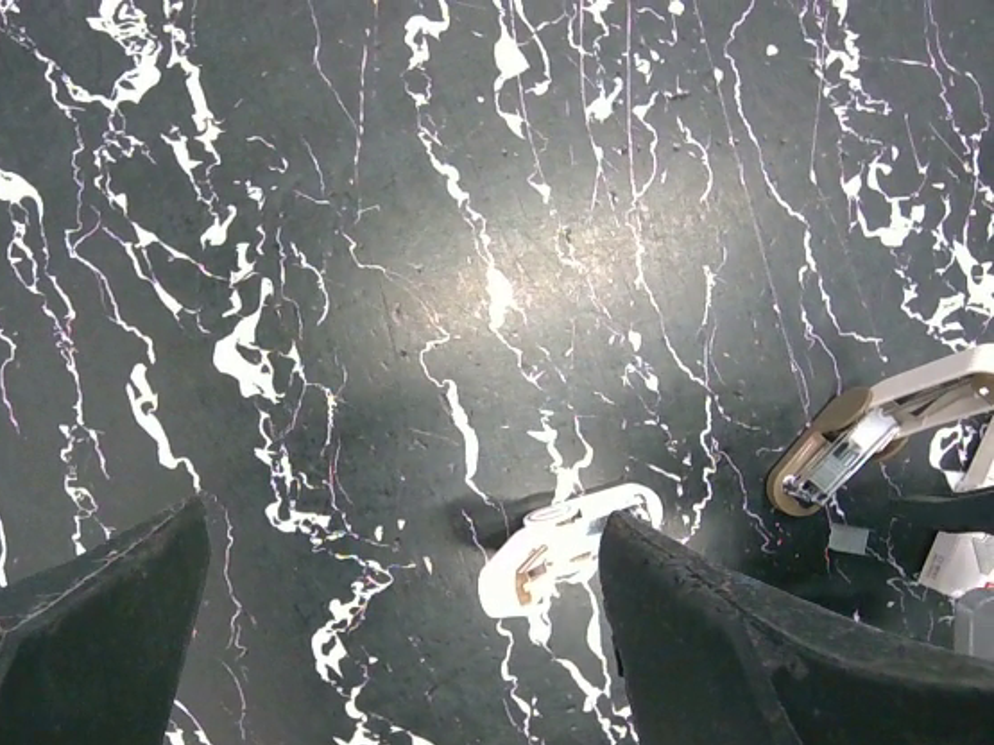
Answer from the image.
- the small white stapler @ (565, 547) forward separation from the gripper tips along the tool axis: 8.6 cm
- fingertip-to-small white stapler @ (565, 547) lateral offset: right 7.3 cm
